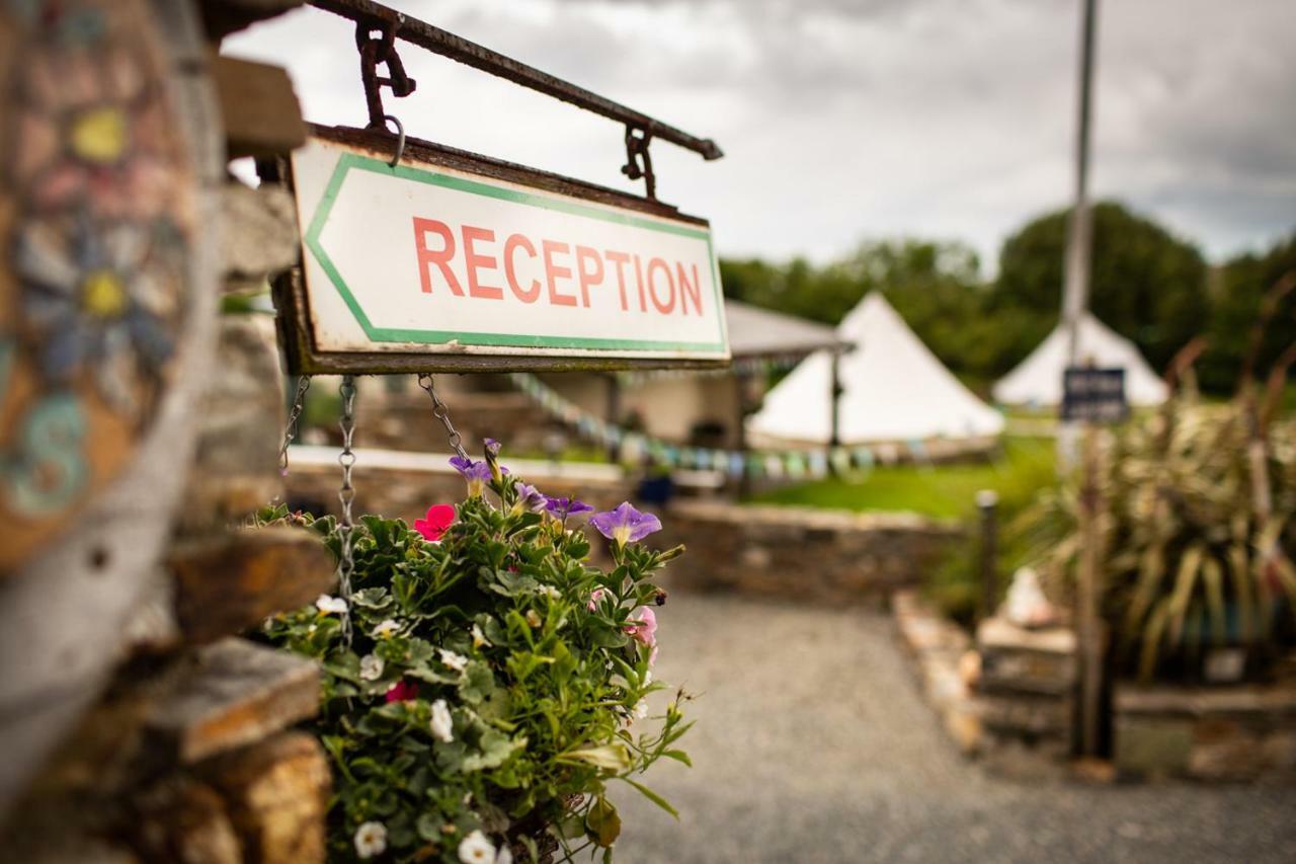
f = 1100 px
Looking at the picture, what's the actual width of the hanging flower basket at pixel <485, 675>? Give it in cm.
That'd be about 44.2 centimetres.
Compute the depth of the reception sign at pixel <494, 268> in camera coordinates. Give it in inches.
Its depth is about 47.5 inches.
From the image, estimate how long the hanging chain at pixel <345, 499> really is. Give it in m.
0.271 metres end to end.
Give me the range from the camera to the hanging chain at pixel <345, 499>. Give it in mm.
1132 millimetres.
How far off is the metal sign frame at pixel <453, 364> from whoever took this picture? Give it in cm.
Estimated at 113.1 centimetres.
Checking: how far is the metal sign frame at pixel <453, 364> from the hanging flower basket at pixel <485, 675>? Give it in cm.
Around 31.5 centimetres, point to point.
